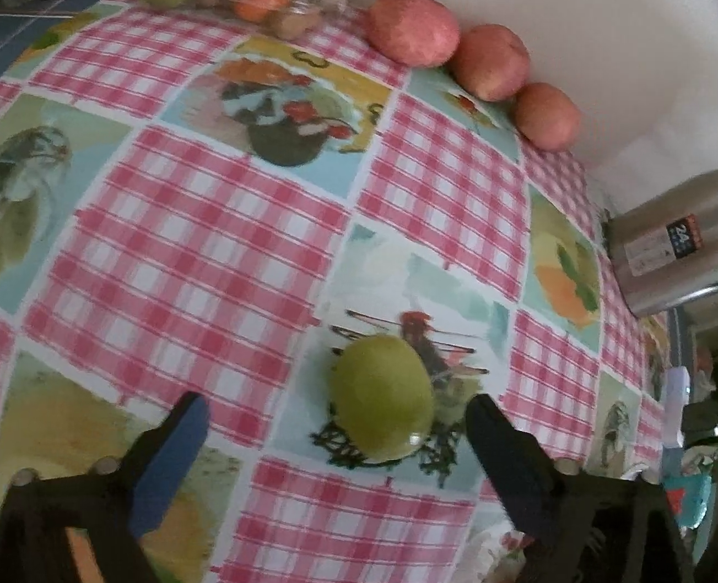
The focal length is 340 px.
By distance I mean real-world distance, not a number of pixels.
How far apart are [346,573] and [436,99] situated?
1.034ft

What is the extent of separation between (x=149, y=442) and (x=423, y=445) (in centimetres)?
12.6

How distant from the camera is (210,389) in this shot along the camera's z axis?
0.12 m

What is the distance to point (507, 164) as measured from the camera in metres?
0.24

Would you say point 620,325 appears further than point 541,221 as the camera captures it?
Yes

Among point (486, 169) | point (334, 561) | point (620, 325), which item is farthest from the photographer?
point (620, 325)

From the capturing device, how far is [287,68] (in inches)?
7.18

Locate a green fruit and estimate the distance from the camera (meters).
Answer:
(382, 413), 0.115 meters

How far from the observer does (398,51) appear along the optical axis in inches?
8.50

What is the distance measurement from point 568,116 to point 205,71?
0.983ft

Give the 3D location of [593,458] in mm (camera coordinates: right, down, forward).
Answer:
(197, 135, 206)

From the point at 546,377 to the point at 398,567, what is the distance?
15.0 centimetres

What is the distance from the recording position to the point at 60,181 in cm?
11.1

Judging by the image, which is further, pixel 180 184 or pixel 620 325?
pixel 620 325

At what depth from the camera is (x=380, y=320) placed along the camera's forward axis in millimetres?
161

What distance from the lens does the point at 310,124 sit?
0.17 meters

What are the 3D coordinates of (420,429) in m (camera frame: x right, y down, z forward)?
(0.024, 0.052, 0.120)

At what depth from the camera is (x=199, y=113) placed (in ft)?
0.49
